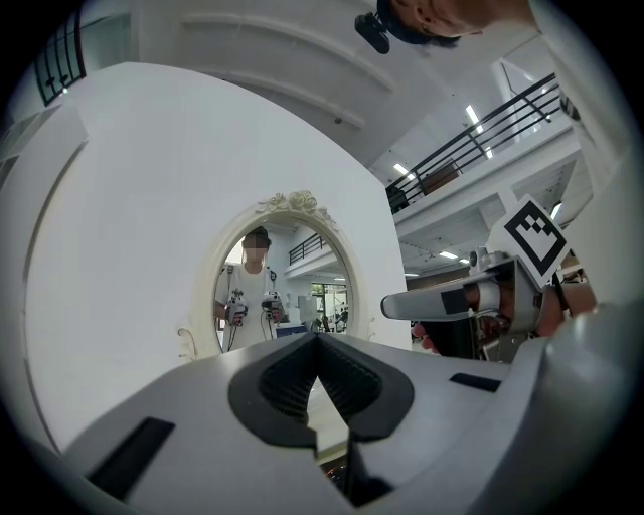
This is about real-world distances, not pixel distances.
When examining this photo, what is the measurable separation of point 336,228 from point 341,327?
0.357 m

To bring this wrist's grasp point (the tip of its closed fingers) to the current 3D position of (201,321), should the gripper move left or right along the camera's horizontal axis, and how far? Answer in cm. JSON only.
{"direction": "left", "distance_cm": 27.1}

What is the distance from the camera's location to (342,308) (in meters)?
0.528

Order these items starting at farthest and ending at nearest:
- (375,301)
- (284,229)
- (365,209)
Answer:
1. (365,209)
2. (375,301)
3. (284,229)

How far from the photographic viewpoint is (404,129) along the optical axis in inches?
107.49

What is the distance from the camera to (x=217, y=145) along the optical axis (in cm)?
40.9

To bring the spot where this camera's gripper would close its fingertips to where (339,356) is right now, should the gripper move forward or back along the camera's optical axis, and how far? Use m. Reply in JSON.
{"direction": "back", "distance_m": 0.033}

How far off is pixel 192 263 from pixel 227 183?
0.853 ft

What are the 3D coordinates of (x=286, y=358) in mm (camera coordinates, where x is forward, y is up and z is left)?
(72, -54, 17)

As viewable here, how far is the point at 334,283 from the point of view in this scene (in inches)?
21.26

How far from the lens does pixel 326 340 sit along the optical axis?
0.093m

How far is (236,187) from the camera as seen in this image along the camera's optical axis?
1.338 feet

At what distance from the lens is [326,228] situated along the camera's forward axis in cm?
52.8

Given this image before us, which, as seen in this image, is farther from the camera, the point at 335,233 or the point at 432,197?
the point at 432,197

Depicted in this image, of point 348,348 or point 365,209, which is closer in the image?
point 348,348

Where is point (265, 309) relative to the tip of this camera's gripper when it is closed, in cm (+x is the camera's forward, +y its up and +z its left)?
(28.5, -8.9, 15.6)

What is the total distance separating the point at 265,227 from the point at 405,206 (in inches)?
130.31

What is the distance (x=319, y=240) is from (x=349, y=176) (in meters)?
0.454

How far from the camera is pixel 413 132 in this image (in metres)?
2.707

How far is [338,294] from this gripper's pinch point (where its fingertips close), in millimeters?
438

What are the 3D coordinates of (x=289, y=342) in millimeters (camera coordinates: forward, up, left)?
(90, -55, 19)

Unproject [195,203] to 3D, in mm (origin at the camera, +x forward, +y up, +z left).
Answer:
(337, 151, 339)

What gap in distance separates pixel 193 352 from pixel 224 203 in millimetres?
391

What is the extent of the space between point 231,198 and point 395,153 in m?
4.557

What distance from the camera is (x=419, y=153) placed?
3.156 m

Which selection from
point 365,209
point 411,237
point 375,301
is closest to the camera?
point 375,301
